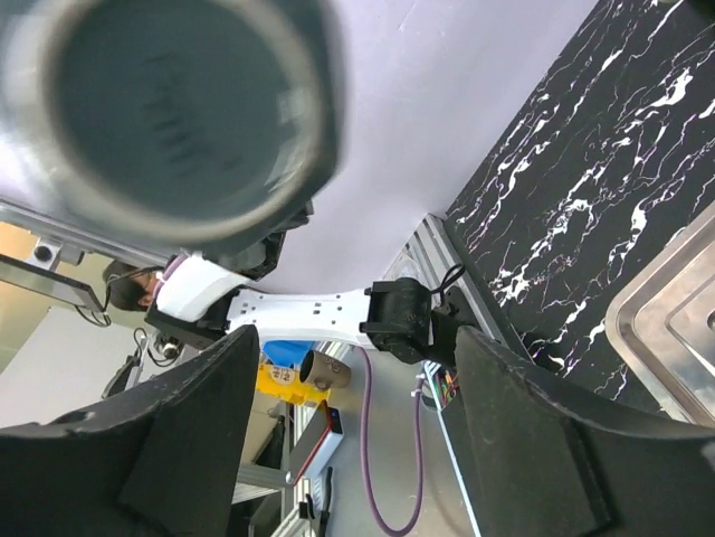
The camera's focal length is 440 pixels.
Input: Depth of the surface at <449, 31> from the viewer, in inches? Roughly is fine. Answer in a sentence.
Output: Along the camera's viewing axis, the surface at <449, 31> is 25 in out.
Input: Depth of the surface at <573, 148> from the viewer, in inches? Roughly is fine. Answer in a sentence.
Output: Along the camera's viewing axis, the surface at <573, 148> is 21 in out.
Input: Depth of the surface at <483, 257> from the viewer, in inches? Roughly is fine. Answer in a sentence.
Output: Along the camera's viewing axis, the surface at <483, 257> is 24 in out.
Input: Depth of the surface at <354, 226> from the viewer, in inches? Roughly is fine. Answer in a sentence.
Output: Along the camera's viewing axis, the surface at <354, 226> is 32 in out.
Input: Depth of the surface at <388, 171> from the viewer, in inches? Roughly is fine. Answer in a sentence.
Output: Along the camera's viewing axis, the surface at <388, 171> is 30 in out.
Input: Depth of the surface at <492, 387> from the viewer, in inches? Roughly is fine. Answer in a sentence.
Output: Along the camera's viewing axis, the surface at <492, 387> is 4 in out.
